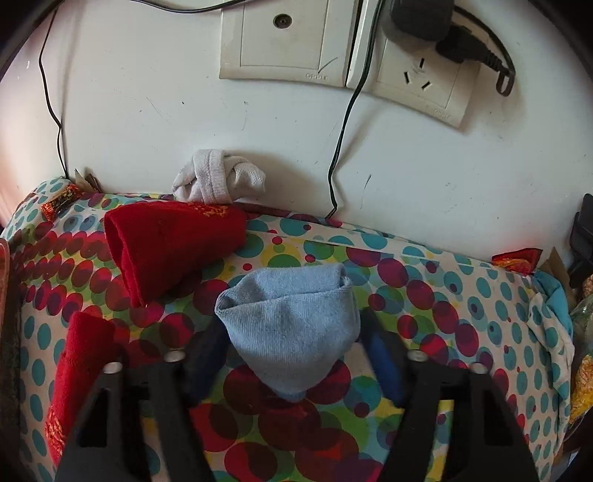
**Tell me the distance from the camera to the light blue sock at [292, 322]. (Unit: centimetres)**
8.0

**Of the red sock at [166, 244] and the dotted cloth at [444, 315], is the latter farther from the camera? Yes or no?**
Yes

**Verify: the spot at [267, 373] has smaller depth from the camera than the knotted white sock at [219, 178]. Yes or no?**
Yes

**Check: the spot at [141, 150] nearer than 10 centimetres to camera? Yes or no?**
No

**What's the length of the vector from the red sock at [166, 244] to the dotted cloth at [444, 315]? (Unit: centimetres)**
20.5

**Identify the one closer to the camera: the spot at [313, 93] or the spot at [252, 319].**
spot at [252, 319]

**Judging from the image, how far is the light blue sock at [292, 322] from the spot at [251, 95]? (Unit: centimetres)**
14.7

